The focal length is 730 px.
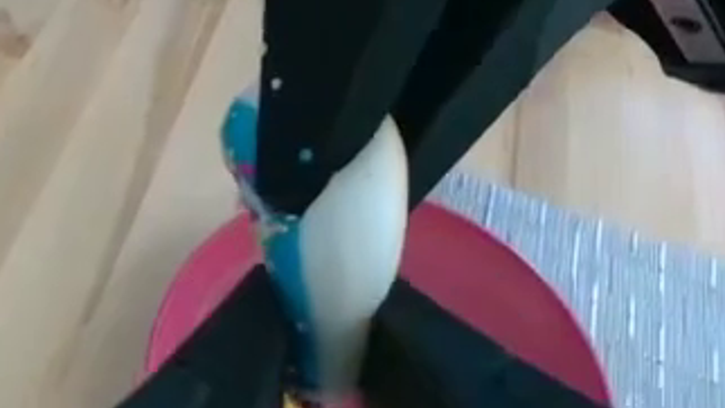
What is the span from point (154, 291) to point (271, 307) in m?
0.250

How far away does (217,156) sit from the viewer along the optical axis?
37.5cm

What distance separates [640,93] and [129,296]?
352mm

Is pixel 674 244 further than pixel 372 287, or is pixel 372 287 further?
pixel 674 244

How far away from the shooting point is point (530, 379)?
0.242 feet

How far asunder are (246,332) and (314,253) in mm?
13

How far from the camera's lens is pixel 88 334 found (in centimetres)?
30.4

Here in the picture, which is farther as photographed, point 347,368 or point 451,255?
point 451,255

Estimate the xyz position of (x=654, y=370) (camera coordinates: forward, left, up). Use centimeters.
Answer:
(37.9, -14.0, -8.1)

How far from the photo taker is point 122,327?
310 mm

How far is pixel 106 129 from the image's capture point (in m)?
0.363

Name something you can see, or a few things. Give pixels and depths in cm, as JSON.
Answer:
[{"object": "pale donut", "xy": [350, 237], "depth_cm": 8.9}]

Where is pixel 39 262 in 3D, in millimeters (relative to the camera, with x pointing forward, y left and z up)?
(314, 145, -26)

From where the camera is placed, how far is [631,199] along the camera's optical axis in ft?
1.453

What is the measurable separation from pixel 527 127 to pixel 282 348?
392 millimetres

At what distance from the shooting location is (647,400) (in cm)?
36.9

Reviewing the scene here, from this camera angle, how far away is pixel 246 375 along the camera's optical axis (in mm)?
71

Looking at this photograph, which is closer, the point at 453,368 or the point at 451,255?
the point at 453,368
